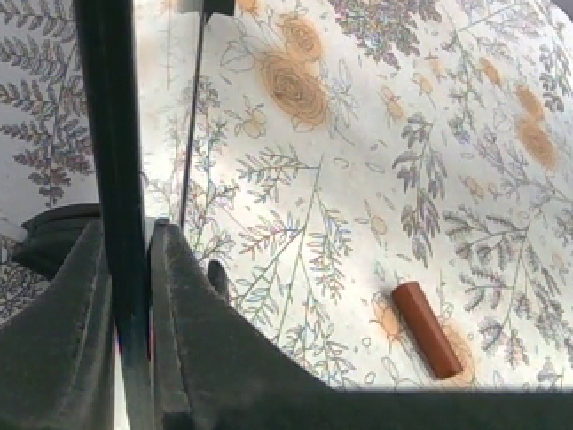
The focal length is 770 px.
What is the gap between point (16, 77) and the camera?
264 mm

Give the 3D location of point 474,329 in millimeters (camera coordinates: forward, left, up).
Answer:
(381, -85, -52)

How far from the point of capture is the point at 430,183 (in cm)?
41.9

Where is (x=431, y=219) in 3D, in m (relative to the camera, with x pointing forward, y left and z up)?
(0.404, -0.071, -0.001)

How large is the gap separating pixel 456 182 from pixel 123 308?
0.35m

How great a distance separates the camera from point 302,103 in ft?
1.24

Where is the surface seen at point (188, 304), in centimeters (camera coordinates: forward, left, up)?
(10.1, 1.3, -1.2)

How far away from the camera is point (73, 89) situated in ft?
0.92

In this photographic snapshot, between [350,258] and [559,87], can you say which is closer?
[350,258]

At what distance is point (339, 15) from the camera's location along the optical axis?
0.45 m

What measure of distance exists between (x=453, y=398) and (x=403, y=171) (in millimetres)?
377

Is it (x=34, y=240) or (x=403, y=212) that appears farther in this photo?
(x=403, y=212)

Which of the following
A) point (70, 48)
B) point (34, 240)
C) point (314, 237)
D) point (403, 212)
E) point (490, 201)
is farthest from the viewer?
point (490, 201)

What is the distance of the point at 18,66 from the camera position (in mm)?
267

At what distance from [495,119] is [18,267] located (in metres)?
0.36

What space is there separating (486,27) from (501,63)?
0.04 metres

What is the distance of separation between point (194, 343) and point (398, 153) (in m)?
0.34

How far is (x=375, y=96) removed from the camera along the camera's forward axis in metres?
0.43

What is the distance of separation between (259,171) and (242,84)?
0.155 ft

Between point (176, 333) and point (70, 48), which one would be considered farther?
point (70, 48)

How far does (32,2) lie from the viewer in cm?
28.6

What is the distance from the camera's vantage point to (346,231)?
0.35 meters

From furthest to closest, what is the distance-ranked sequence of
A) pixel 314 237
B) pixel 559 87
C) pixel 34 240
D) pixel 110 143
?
1. pixel 559 87
2. pixel 314 237
3. pixel 34 240
4. pixel 110 143
